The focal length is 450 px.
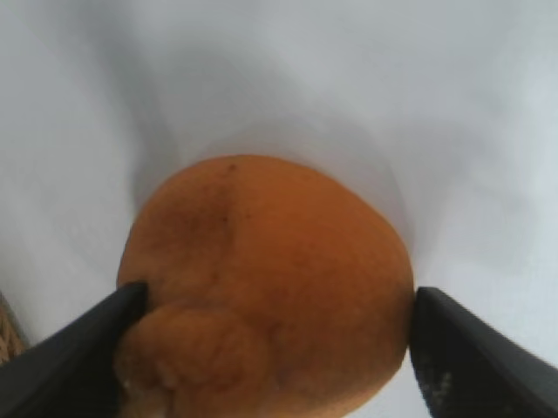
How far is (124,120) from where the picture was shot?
0.143m

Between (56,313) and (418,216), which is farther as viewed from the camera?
(56,313)

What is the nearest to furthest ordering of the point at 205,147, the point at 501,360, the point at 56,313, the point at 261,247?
the point at 501,360 → the point at 261,247 → the point at 205,147 → the point at 56,313

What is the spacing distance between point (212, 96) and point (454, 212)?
3.08 inches

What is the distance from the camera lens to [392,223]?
0.133 metres

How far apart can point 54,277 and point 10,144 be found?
0.053 metres

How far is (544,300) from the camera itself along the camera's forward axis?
0.429ft

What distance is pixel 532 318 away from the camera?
133 millimetres

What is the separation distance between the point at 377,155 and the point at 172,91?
64mm

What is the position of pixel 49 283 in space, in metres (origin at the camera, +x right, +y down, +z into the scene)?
(-0.091, 0.033, 0.176)

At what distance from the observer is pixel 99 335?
0.088 meters

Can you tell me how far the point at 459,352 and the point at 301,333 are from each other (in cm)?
3.2

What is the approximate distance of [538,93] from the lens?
4.44 inches

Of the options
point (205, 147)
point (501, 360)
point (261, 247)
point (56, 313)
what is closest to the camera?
point (501, 360)

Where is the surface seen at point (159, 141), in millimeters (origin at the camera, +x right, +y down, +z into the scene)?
(-39, -18, 143)

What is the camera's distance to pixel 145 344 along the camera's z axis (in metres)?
0.090

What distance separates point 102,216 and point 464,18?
0.129 m

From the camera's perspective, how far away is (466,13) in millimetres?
110

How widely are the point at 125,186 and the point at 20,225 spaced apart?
0.050m

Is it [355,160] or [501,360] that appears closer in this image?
[501,360]

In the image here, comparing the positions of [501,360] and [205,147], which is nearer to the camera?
[501,360]

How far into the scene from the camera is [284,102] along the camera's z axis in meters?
0.129

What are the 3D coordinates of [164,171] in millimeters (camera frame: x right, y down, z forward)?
(-38, -9, 146)
